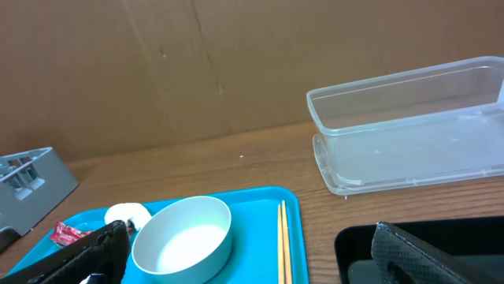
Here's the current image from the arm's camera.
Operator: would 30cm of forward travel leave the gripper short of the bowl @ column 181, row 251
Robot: no
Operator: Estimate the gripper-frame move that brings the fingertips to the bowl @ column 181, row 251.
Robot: left 0.091m / down 0.200m / forward 0.173m
